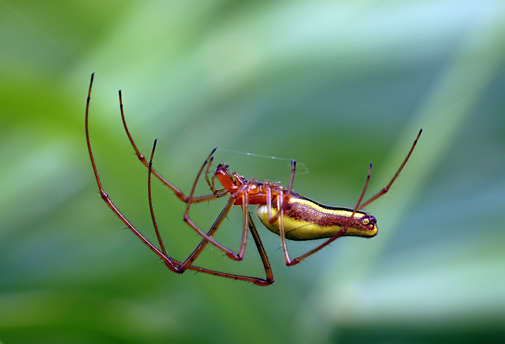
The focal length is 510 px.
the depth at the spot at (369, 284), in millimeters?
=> ~36mm
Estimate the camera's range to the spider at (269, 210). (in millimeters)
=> ~30mm
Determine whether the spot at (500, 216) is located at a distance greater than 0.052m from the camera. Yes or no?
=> No
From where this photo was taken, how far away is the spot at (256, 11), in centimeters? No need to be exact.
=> ~4cm
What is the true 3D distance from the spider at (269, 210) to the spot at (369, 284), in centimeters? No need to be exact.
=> ~1cm
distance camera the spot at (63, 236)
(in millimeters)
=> ~42mm
